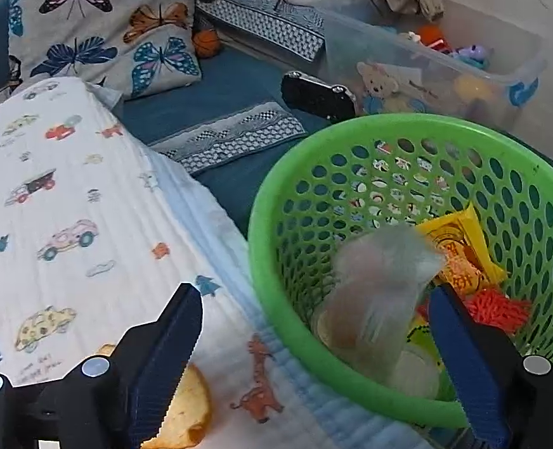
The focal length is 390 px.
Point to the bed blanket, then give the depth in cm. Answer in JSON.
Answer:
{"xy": [16, 215], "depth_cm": 28.1}

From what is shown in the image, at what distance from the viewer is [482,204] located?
34.8 centimetres

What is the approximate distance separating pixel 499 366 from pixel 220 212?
227 mm

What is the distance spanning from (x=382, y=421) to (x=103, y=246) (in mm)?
208

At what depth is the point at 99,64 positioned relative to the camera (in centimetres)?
91.1

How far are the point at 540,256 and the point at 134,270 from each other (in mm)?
331

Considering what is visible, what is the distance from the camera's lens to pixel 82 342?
20.9 centimetres

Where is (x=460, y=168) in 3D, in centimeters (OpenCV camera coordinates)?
(17.6, -5.2, 34.3)

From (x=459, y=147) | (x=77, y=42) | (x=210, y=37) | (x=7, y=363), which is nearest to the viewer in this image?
(x=7, y=363)

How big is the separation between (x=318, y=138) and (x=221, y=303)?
0.523ft

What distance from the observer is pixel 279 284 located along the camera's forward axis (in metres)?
0.23

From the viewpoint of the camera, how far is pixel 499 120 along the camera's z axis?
61.2cm

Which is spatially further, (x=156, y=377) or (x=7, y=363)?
(x=7, y=363)

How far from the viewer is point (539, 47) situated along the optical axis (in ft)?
2.04

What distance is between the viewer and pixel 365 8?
0.76 metres

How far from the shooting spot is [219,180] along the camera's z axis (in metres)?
0.73

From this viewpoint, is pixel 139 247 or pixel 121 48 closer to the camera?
pixel 139 247

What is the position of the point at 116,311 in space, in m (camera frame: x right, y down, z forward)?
(-0.099, 0.055, 0.223)
